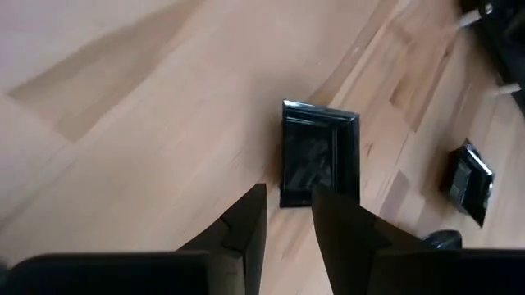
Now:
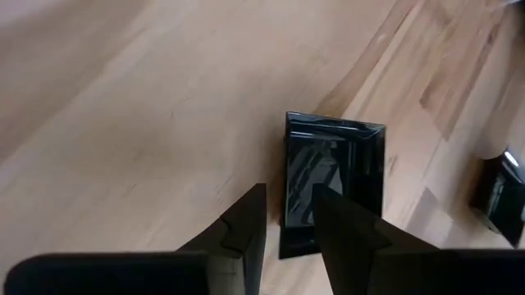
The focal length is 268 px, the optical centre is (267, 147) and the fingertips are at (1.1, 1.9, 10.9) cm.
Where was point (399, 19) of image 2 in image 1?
[369, 36]
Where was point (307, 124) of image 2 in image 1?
[299, 111]
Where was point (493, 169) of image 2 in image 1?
[455, 159]
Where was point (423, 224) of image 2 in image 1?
[398, 203]
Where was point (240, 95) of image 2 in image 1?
[249, 89]
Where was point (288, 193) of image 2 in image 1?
[286, 166]
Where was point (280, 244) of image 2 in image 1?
[281, 201]
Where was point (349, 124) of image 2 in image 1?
[333, 112]
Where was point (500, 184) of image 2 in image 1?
[467, 172]
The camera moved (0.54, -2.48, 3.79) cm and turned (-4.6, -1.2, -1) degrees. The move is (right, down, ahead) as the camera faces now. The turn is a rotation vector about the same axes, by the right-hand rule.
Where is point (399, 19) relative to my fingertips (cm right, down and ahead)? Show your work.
In image 1: (369, 36)
Lens distortion: small
With the camera's turn undone = (369, 36) rotated by (4.6, 1.2, 1) degrees = (382, 11)
Parallax in x = 382 - 399 = -17 px
Pixels from centre = 382 - 267 = 115 px
Depth = (focal length · move right - pixels from centre · move ahead) / parallax = (268 · 0.54 - 115 · 3.79) / (-17) = (144.72 - 435.85) / (-17) = -291.13 / (-17) = 17.1 cm
Right of the camera ≈ 8.6 cm
Down from the camera ≈ -8.3 cm
Offset = (right, down, depth) - fingertips = (8.6, -8.3, 17.1) - (1.1, 1.9, 10.9) = (7.5, -10.2, 6.2) cm
Is that point where the fingertips would close? no
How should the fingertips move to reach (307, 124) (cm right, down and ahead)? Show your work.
In image 1: (299, 111)
Lens distortion: small
With the camera's turn undone = (299, 111) rotated by (4.6, 1.2, 1) degrees = (306, 89)
Parallax in y = 89 - 124 = -35 px
Pixels from centre = 89 - 147 = -58 px
Depth = (focal length · move down - pixels from centre · move ahead) / parallax = (268 · (-2.48) - (-58) · 3.79) / (-35) = (-664.64 - (-219.82)) / (-35) = -444.82 / (-35) = 12.7 cm
Right of the camera = (x - centre x) · depth / focal length = (307 - 267) · 12.7 / 268 = 1.9 cm
Down from the camera = (y - centre y) · depth / focal length = (124 - 147) · 12.7 / 268 = -1.1 cm
Offset = (right, down, depth) - fingertips = (1.9, -1.1, 12.7) - (1.1, 1.9, 10.9) = (0.8, -3.0, 1.8) cm
Is that point where the fingertips would close? no
